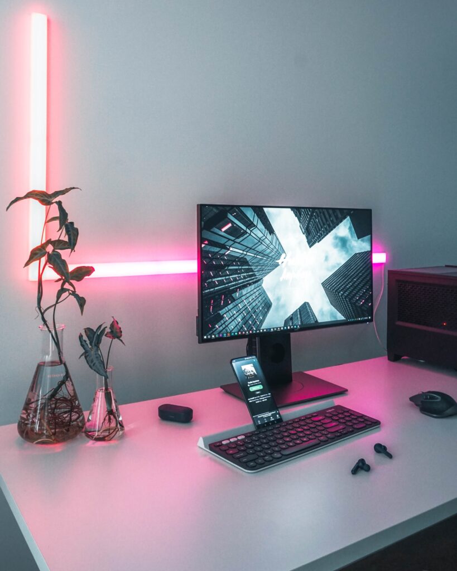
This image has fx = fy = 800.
Find the true width of the computer monitor at (281,283).
0.44 metres
Is the small glass flask at (51,397) bigger than the smartphone at (256,391), or the other way around?
The small glass flask
Do you think the computer monitor at (281,283) or the wireless keyboard at (292,437) is closer to the camera?
The wireless keyboard
distance camera the smartphone at (256,391)
1.63 metres
The wireless keyboard at (292,437) — how long is it?
0.33 metres
